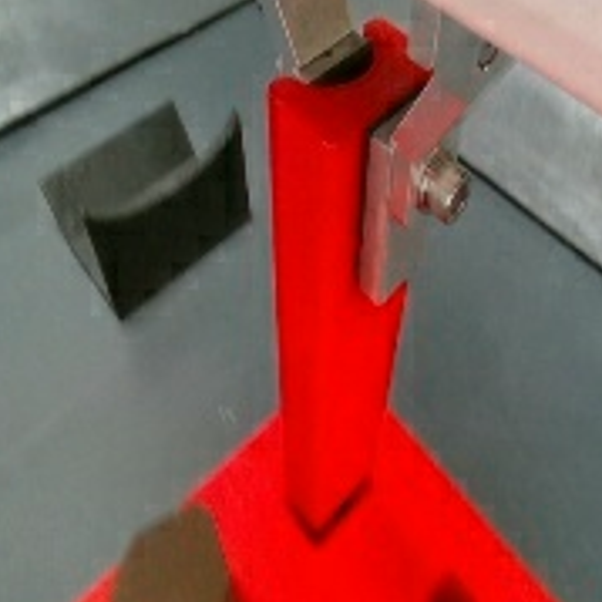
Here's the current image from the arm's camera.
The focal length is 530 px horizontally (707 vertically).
Roughly how far is pixel 213,297 from pixel 290,190 in the actual scene?
10.2 inches
How far does the camera sit from pixel 28,546?
11.7 inches
need distance pixel 200,169 to pixel 28,546
8.1 inches
Guess how far pixel 290,190 is from the lens.
5.5 inches
Could you tell me how far apart pixel 428,506 and pixel 25,297 really are?
12.4 inches
Pixel 428,506 vs pixel 213,297, which is nearer the lens?
Pixel 428,506
Depth to pixel 200,169, please.
14.7 inches
So is pixel 25,297 further from the camera than 8.7 inches, would you say? Write 1 for yes and 0 for no.
1
